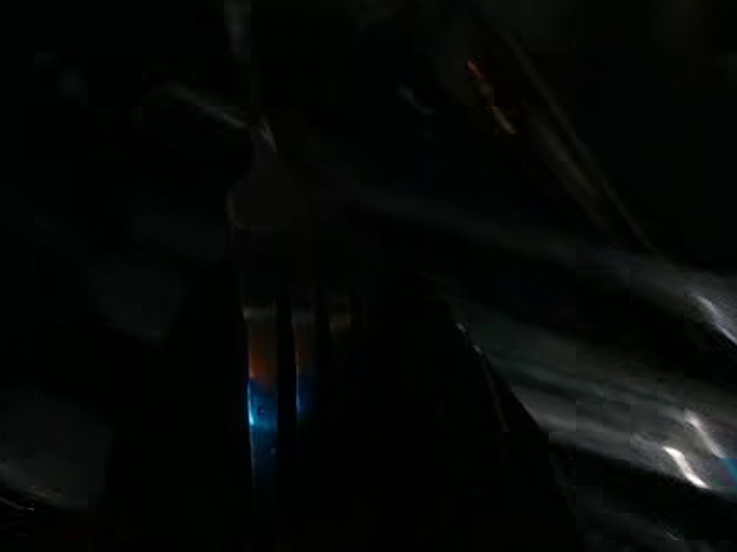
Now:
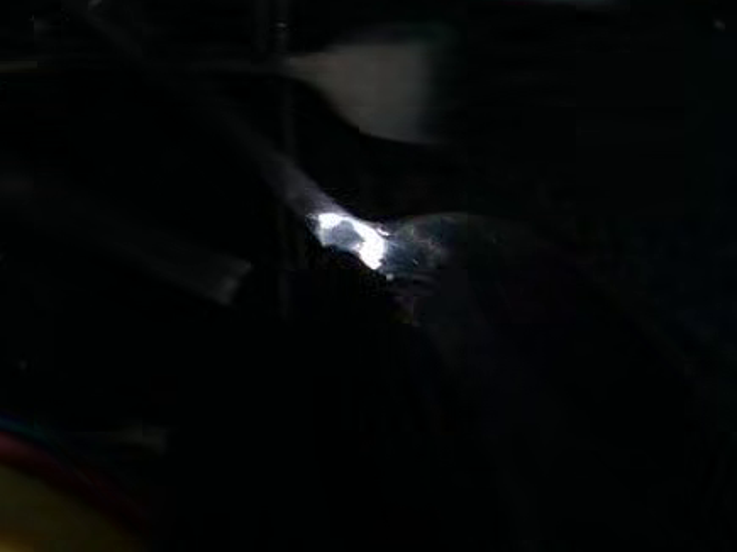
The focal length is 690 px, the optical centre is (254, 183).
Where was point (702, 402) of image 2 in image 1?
out of view
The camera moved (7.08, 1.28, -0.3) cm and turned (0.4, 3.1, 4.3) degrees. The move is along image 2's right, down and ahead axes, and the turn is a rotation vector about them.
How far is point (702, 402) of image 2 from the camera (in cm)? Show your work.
Same point in image 1: out of view, so can't triangulate
Depth: about 15.6 cm
